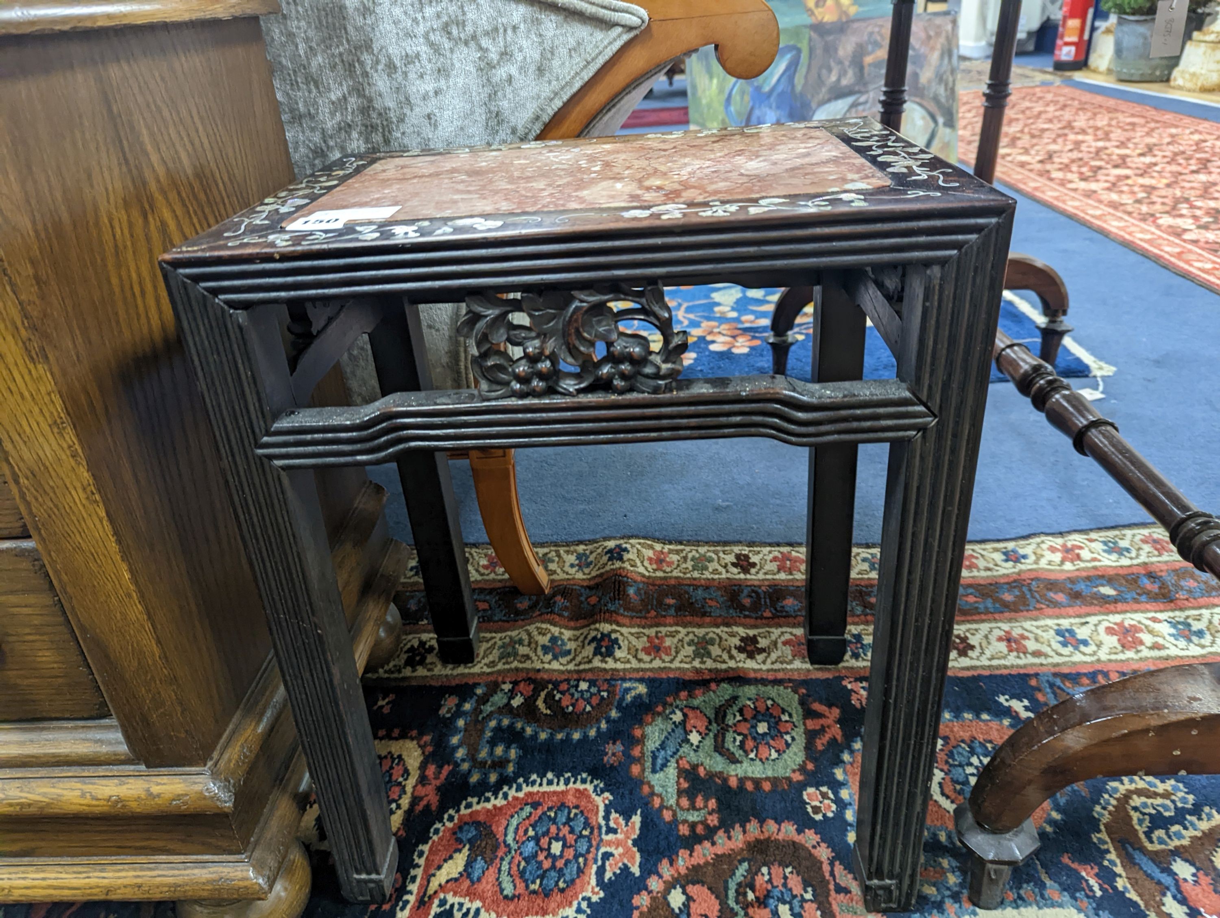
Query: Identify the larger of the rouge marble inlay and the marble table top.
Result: the marble table top
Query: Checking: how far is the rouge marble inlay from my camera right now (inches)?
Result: 22 in
